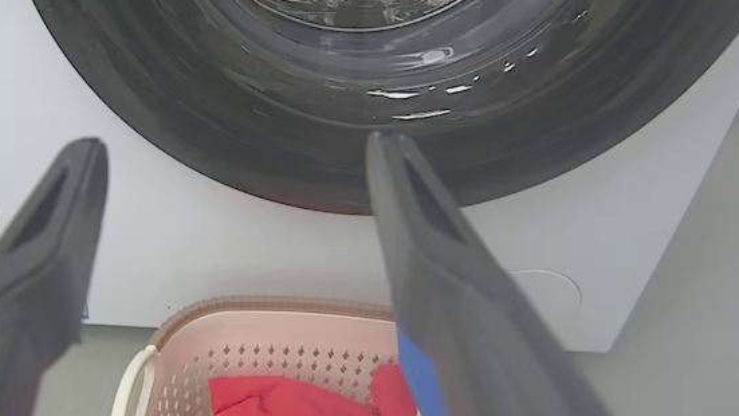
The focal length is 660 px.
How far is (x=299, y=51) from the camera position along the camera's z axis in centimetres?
49.0

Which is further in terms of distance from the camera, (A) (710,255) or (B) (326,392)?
(A) (710,255)

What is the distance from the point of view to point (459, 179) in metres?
0.502

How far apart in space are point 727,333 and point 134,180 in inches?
27.01

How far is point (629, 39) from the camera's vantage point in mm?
456

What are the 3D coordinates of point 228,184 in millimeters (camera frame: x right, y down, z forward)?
(-109, -17, 503)

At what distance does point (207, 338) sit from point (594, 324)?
38.4cm

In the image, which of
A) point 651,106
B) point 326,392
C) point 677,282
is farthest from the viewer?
point 677,282

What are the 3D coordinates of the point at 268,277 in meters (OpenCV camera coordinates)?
(-0.094, 0.064, 0.620)

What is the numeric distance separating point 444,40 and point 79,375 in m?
0.463

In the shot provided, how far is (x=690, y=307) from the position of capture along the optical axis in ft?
2.798

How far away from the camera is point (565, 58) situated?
0.468 meters

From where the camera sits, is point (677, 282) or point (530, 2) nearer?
point (530, 2)

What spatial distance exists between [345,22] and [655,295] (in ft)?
1.828

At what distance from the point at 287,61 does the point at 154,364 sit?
248mm

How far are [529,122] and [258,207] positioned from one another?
0.756 ft

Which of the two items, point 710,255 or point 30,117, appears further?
point 710,255

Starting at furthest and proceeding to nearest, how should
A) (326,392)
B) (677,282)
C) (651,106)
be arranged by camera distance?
(677,282), (326,392), (651,106)

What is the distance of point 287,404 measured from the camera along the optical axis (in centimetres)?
54.9

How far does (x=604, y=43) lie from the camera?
1.508 feet

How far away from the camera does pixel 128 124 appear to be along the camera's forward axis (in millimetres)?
462

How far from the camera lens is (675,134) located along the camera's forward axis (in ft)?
1.823

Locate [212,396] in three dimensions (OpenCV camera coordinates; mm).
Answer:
(-128, 152, 547)
